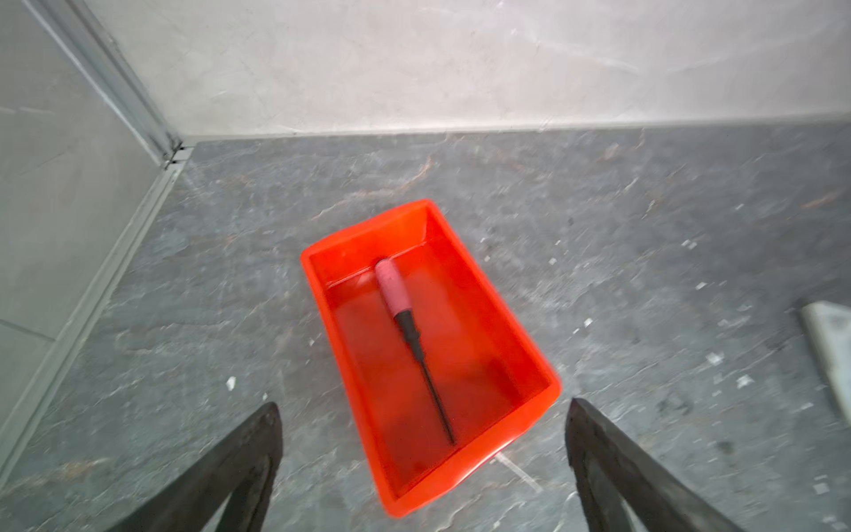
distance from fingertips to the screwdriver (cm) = 18
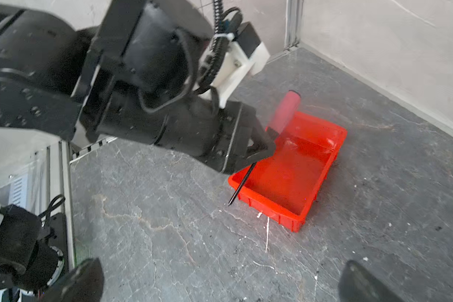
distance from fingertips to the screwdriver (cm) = 25
